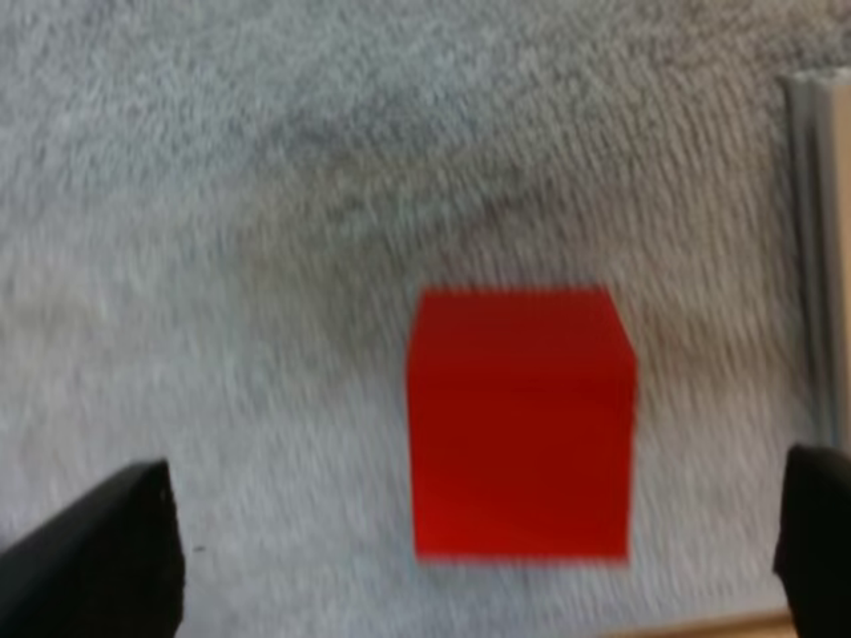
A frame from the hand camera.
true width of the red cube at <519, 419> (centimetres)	3.6
